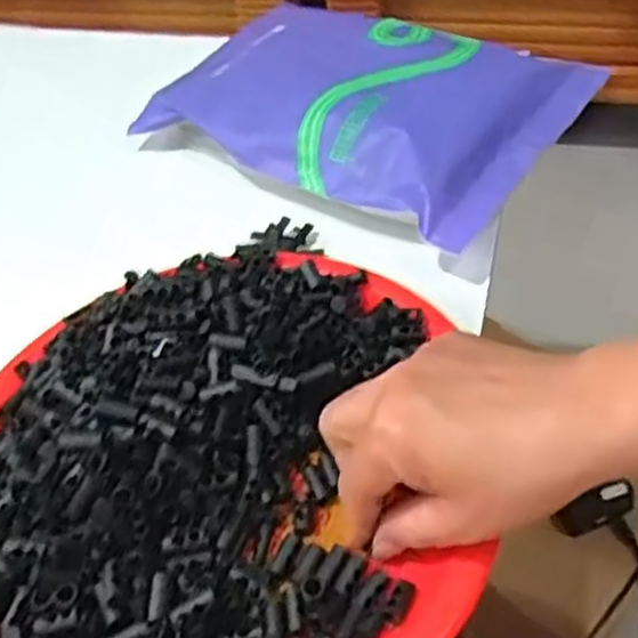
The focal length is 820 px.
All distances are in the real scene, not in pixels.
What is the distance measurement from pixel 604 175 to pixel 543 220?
0.447ft

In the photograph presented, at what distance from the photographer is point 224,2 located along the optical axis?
130.2cm

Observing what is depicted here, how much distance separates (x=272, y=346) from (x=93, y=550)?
11.7cm

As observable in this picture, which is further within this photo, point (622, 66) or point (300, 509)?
point (622, 66)

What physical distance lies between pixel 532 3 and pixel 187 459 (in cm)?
102.3

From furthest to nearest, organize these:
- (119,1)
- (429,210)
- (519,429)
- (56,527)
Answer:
(119,1), (429,210), (56,527), (519,429)

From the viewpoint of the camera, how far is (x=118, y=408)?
0.387m

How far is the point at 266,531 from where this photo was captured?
1.239ft

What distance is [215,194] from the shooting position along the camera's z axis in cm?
76.7

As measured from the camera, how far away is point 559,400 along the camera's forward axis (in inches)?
11.75

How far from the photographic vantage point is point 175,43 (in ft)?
2.389

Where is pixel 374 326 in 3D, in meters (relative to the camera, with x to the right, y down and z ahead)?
(0.029, 0.003, 0.423)

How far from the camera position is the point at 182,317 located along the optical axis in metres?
0.414

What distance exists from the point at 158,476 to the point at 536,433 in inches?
6.56

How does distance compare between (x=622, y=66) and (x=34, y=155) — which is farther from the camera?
(x=622, y=66)

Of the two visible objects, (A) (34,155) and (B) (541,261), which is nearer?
(A) (34,155)

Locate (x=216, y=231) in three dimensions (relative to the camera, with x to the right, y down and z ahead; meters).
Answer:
(-0.096, -0.085, 0.781)

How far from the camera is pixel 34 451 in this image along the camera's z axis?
0.389 metres

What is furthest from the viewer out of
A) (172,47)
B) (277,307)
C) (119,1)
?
(119,1)

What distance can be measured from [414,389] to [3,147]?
1.865ft

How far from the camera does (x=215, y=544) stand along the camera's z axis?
0.367 m

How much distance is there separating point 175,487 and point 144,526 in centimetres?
1.9

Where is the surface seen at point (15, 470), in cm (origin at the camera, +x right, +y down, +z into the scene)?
(-13.0, 6.4, 37.8)
